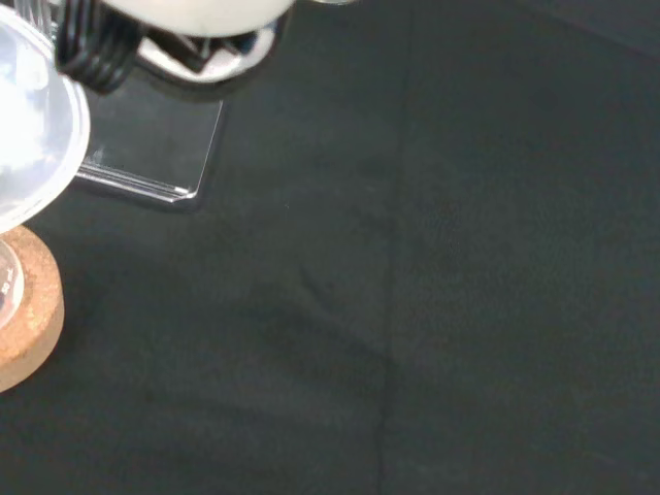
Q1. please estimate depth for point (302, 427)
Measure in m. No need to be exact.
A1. 0.32 m or so.

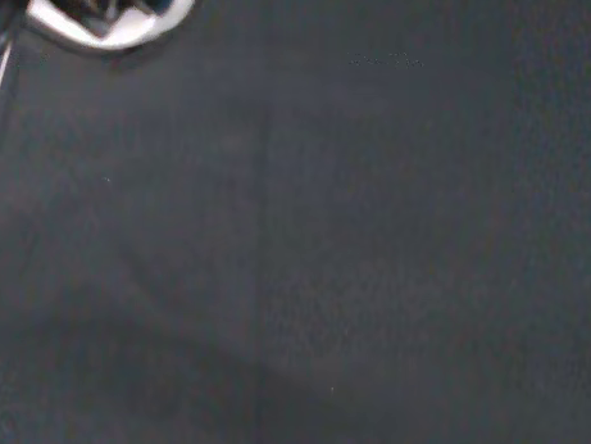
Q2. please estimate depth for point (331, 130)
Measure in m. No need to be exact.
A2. 0.39 m or so.

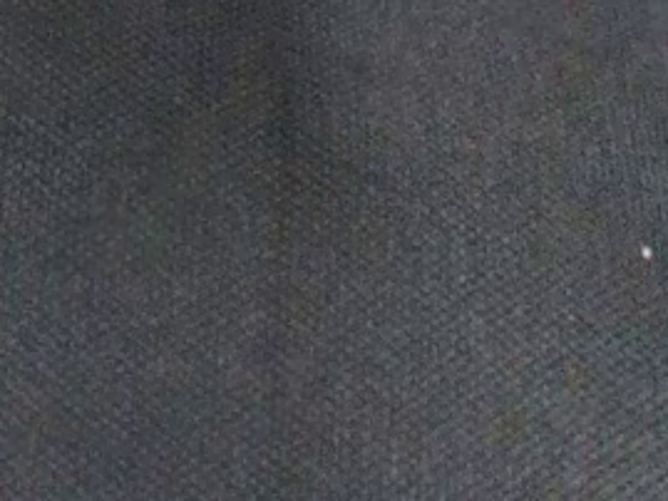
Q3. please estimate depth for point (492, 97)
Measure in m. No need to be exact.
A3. 0.13 m or so.

